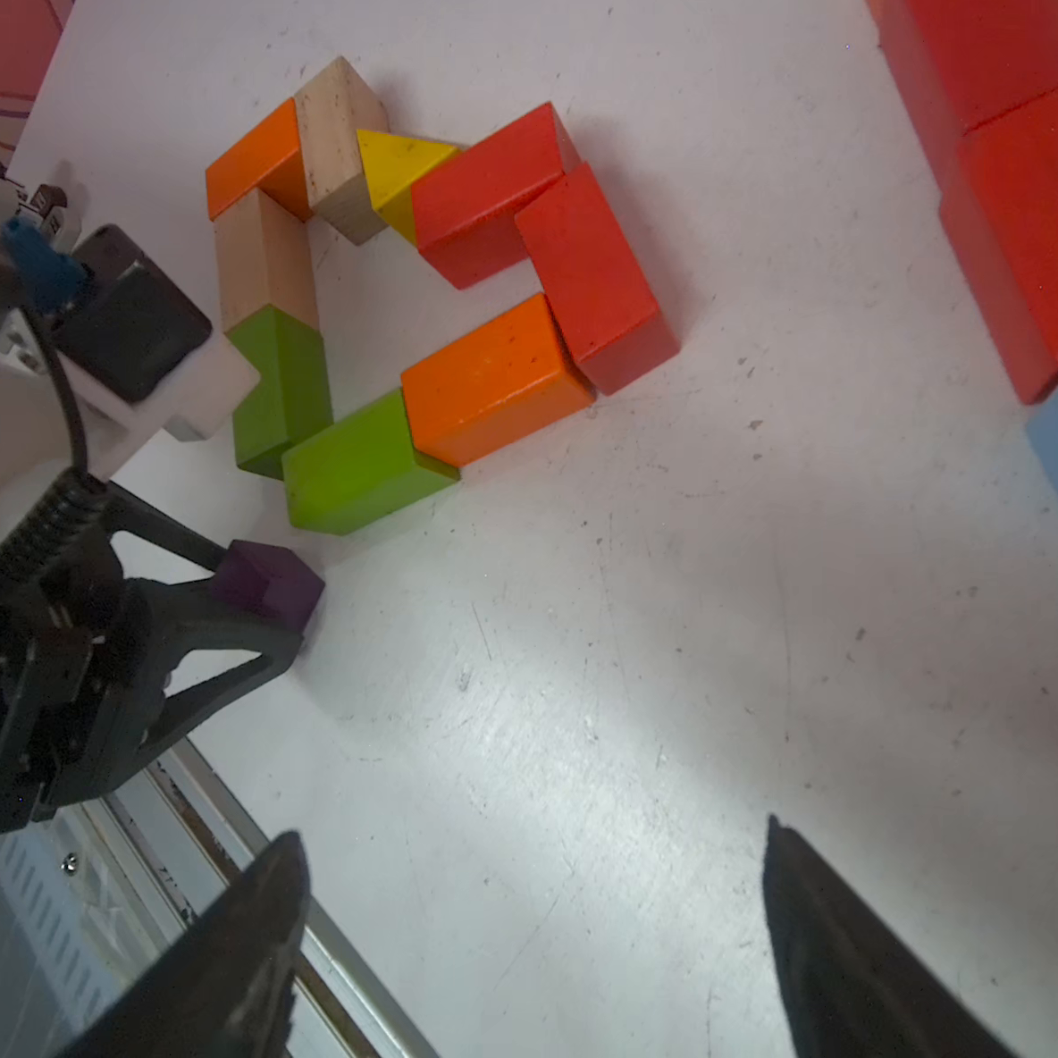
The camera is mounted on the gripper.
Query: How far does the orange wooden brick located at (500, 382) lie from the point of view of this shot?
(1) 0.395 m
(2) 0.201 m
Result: (2)
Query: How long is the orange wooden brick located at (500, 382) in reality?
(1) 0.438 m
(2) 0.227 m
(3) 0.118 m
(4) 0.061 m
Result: (4)
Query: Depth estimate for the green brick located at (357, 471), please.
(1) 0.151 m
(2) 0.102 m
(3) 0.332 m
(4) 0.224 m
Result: (4)
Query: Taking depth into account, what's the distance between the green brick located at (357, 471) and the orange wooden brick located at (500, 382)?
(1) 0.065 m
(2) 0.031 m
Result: (1)
